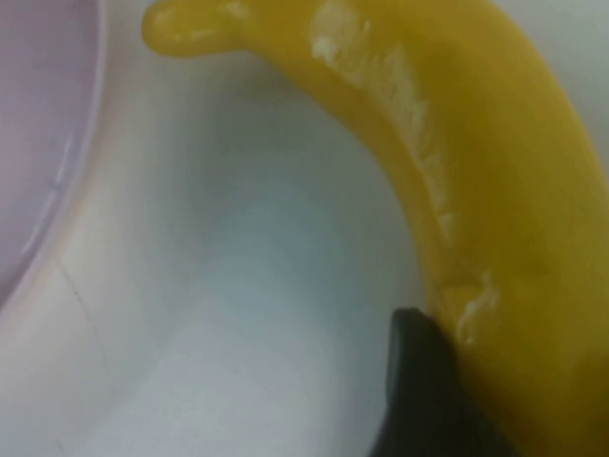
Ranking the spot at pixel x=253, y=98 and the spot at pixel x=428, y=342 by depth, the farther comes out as the spot at pixel x=253, y=98.
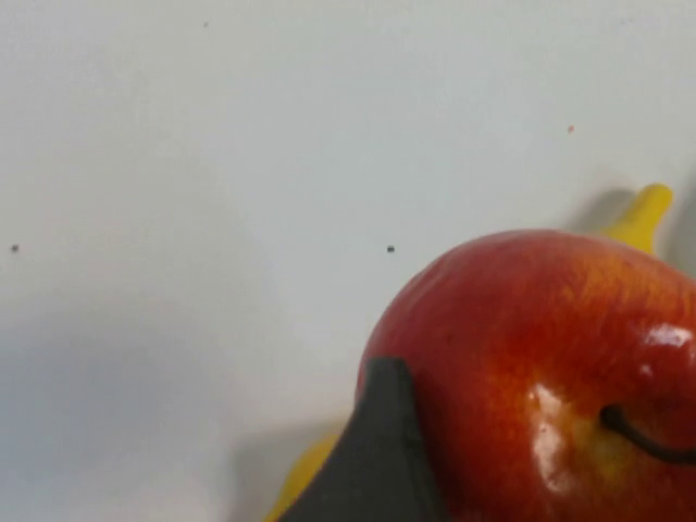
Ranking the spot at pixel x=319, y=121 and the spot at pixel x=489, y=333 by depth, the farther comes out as the spot at pixel x=319, y=121.
